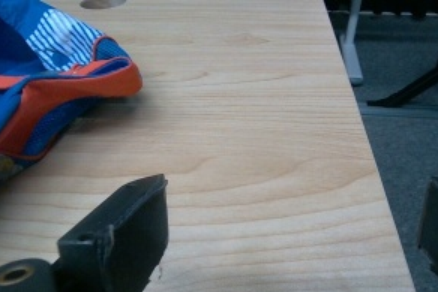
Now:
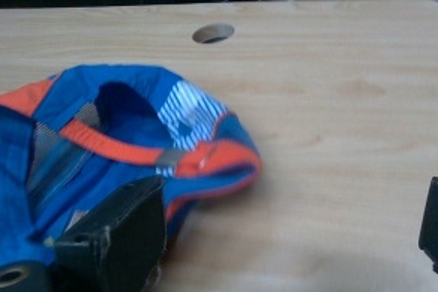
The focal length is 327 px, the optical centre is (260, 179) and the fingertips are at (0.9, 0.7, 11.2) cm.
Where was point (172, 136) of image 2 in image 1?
[45, 64]
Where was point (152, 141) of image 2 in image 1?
[23, 75]
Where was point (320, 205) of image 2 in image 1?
[204, 121]
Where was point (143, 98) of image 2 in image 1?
[8, 24]
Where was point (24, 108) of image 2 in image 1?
out of view
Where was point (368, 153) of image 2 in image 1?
[251, 82]
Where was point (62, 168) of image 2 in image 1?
out of view
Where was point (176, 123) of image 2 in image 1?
[49, 51]
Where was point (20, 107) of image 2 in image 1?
out of view
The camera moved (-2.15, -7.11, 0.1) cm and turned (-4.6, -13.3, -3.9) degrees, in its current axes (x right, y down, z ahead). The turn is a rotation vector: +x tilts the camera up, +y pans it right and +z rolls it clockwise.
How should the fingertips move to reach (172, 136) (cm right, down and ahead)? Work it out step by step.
Same point in image 1: (45, 64)
Lens distortion: small
Without the rotation = (45, 64) rotated by (4.6, 13.3, 3.9) degrees = (144, 37)
Disparity in y = 37 − 136 = -99 px
Pixels from centre = 37 − 179 = -142 px
Depth = (focal length × move down − pixels from centre × move ahead) / disparity = (327 × (-7.11) − (-142) × 0.1) / (-99) = (-2324.97 − (-14.2)) / (-99) = -2310.77 / (-99) = 23.3 cm
Right of the camera = (x − centre x) × depth / focal length = (172 − 260) × 23.3 / 327 = -6.3 cm
Down from the camera = (y − centre y) × depth / focal length = (136 − 179) × 23.3 / 327 = -3.1 cm
Offset = (right, down, depth) − fingertips = (-6.3, -3.1, 23.3) − (0.9, 0.7, 11.2) = (-7.2, -3.8, 12.1) cm
Between the fingers? no
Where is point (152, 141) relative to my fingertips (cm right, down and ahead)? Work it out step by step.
Same point in image 1: (23, 75)
Lens distortion: small
Without the rotation = (23, 75) rotated by (4.6, 13.3, 3.9) degrees = (126, 48)
Disparity in y = 48 − 141 = -93 px
Pixels from centre = 48 − 179 = -131 px
Depth = (focal length × move down − pixels from centre × move ahead) / disparity = (327 × (-7.11) − (-131) × 0.1) / (-93) = (-2324.97 − (-13.1)) / (-93) = -2311.87 / (-93) = 24.9 cm
Right of the camera = (x − centre x) × depth / focal length = (152 − 260) × 24.9 / 327 = -8.2 cm
Down from the camera = (y − centre y) × depth / focal length = (141 − 179) × 24.9 / 327 = -2.9 cm
Offset = (right, down, depth) − fingertips = (-8.2, -2.9, 24.9) − (0.9, 0.7, 11.2) = (-9.1, -3.6, 13.7) cm
Between the fingers? no
